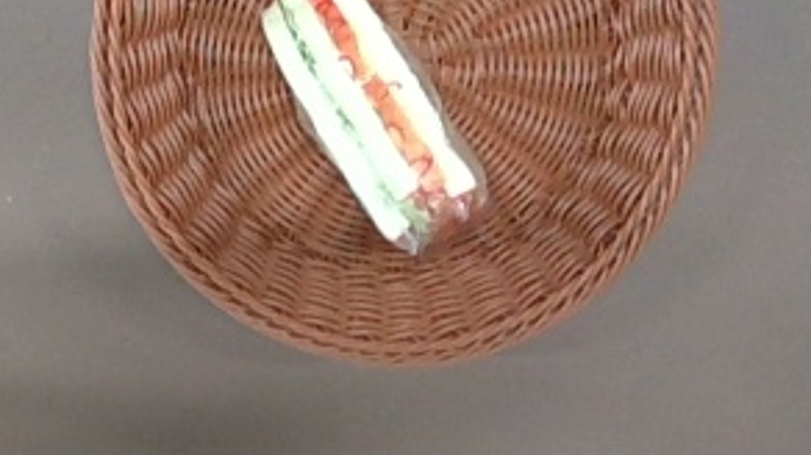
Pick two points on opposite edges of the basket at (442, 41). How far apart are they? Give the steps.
Actual size ≈ 29.0 cm
Edge pixels: (93, 41), (715, 41)
Size in the image = 715 - 93 = 622 px
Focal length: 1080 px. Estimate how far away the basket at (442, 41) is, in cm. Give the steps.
Depth = focal length × actual size / size in the image = 1080 × 29.0 / 622 = 50.4 cm
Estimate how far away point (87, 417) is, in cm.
63.0
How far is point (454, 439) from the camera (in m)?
0.629
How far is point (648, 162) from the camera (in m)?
0.527
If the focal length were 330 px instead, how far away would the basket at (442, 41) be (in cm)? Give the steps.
Depth = focal length × actual size / size in the image = 330 × 29.0 / 622 = 15.4 cm
